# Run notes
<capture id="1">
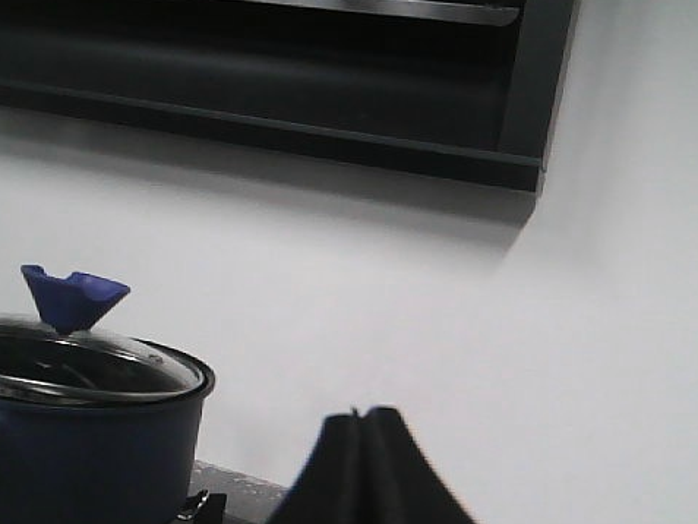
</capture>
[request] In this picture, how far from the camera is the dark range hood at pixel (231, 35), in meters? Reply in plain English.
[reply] It's roughly 0.658 metres from the lens.
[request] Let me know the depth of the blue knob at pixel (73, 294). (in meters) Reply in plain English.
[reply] About 0.413 metres from the camera.
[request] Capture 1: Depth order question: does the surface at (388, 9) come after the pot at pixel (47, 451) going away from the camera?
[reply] Yes.
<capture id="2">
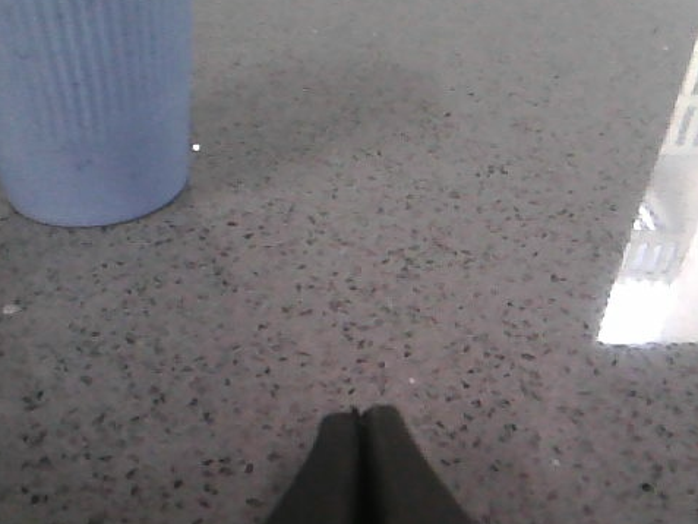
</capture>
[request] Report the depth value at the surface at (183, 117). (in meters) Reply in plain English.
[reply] Depth: 0.218 metres.
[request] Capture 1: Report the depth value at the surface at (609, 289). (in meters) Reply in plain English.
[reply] That's 0.579 metres.
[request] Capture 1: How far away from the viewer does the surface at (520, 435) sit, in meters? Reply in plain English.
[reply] Maybe 0.603 metres.
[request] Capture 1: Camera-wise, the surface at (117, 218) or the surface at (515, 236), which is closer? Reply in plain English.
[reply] The surface at (515, 236) is nearer.
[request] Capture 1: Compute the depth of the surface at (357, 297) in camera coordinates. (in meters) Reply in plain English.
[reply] Its depth is about 0.653 metres.
